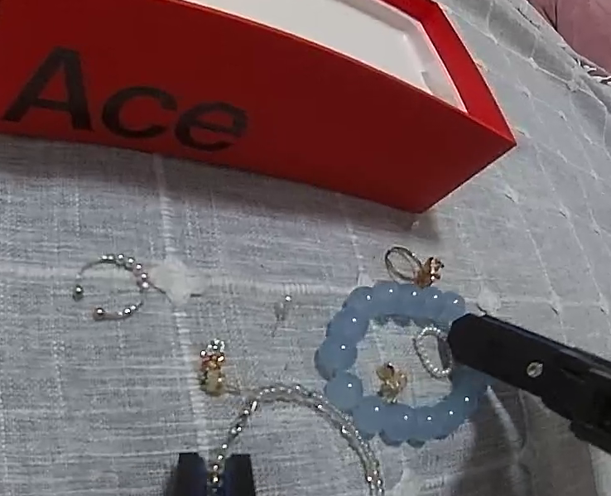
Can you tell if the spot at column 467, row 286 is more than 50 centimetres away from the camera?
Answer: No
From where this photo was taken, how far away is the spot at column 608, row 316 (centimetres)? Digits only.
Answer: 30.5
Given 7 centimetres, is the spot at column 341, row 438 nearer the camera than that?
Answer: No
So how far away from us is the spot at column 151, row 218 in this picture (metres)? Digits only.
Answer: 0.146
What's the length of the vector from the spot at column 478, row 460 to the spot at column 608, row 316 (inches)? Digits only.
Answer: 7.8
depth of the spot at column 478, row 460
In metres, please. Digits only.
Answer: 0.173
